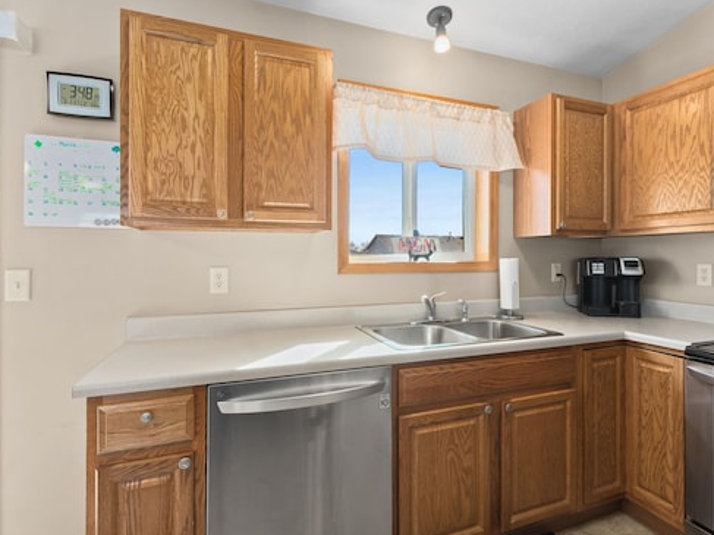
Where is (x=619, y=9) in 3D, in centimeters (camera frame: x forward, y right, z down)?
(217, 139, -136)

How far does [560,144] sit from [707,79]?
666 millimetres

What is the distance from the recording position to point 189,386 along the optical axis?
132cm

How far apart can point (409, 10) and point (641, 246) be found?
1.94 metres

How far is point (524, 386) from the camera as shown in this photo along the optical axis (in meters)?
1.76

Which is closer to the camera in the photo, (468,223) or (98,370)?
(98,370)

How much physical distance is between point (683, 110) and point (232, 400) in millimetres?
2420

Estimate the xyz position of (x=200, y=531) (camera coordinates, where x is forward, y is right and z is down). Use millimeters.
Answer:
(1329, -486, 826)

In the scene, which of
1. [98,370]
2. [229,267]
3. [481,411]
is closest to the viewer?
[98,370]

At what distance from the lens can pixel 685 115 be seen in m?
1.98

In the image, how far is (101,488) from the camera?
1.25 m

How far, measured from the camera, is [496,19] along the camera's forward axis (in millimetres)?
2203

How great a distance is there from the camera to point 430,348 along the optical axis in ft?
5.24

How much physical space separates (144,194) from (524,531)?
2.10 m

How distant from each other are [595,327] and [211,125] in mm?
1968

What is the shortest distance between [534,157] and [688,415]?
1475 millimetres

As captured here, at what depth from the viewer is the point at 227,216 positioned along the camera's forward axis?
167 cm

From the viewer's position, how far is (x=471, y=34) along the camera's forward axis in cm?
231

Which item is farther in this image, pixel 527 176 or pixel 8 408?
pixel 527 176

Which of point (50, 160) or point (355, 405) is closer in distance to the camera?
point (355, 405)

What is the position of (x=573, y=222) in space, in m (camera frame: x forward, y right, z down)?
(2.28, 1.22, -0.25)

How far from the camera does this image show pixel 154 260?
1900 millimetres

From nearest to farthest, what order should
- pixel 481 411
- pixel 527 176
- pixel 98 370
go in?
pixel 98 370 < pixel 481 411 < pixel 527 176
